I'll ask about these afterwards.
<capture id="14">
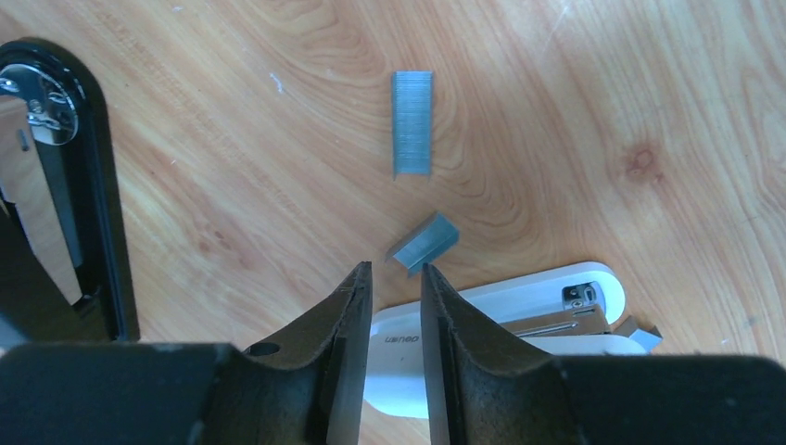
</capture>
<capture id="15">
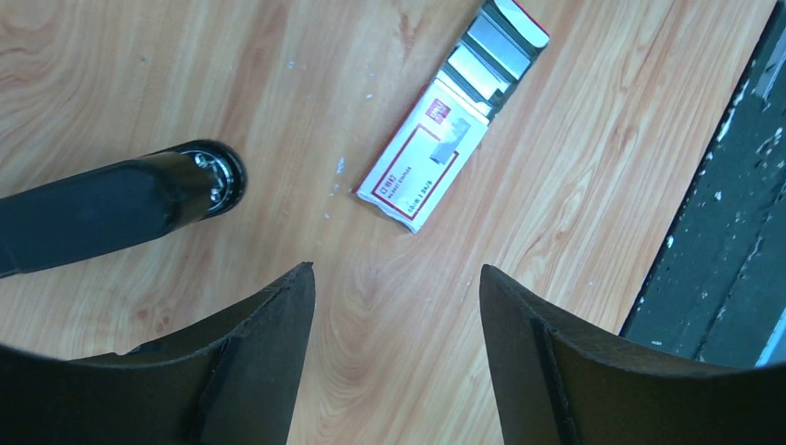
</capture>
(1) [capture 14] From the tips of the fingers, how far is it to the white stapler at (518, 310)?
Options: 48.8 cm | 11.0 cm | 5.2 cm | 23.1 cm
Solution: 5.2 cm
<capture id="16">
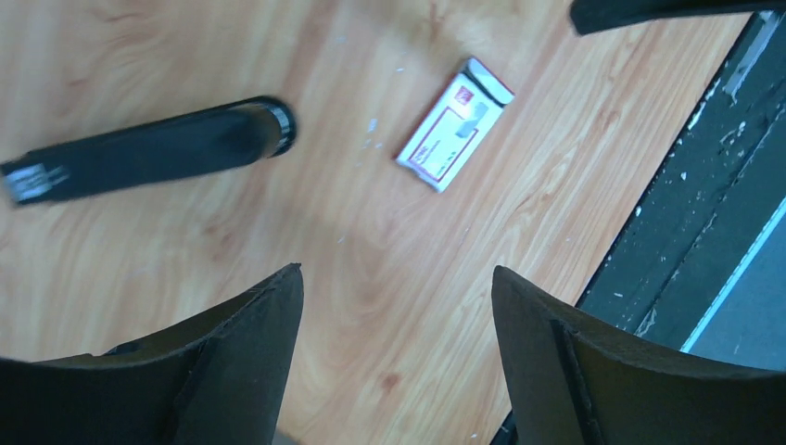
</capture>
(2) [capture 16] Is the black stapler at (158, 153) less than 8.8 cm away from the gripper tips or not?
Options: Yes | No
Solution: No
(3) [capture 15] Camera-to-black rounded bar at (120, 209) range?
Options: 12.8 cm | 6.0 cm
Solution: 12.8 cm
